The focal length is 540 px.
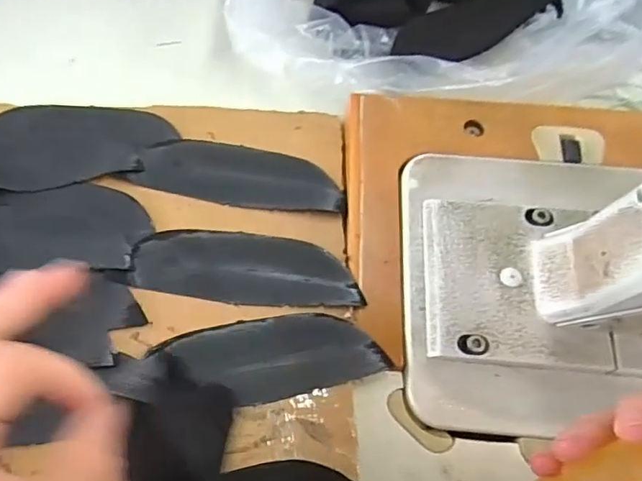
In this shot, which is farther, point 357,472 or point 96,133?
point 96,133

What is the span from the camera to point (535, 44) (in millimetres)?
454

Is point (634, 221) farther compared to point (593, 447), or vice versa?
point (634, 221)

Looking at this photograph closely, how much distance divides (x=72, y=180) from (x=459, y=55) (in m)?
0.316

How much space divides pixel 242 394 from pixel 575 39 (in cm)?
34.4

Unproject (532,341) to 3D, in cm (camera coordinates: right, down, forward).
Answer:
(11.6, 5.9, 32.7)

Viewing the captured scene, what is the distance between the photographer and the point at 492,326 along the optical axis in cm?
32.6

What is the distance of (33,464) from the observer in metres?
0.154

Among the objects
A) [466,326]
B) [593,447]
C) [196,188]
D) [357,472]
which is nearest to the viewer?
[593,447]

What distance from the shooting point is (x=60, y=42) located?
1.408 ft

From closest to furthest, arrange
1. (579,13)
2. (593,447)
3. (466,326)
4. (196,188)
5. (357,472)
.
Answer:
(593,447) → (357,472) → (466,326) → (196,188) → (579,13)

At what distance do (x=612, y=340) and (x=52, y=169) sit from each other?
357 mm

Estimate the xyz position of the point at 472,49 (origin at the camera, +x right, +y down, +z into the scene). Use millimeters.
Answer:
(112, -146, 469)

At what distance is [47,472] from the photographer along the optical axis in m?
0.155

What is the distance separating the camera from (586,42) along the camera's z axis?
1.423ft

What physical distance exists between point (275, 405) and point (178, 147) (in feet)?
0.626

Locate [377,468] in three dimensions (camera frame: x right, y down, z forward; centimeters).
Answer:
(2.9, 12.2, 28.6)

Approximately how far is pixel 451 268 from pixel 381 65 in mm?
166

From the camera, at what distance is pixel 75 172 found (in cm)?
34.3

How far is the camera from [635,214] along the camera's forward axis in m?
0.289

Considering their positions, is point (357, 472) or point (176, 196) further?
point (176, 196)

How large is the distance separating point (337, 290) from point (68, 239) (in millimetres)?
170

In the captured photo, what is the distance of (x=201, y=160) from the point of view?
368mm
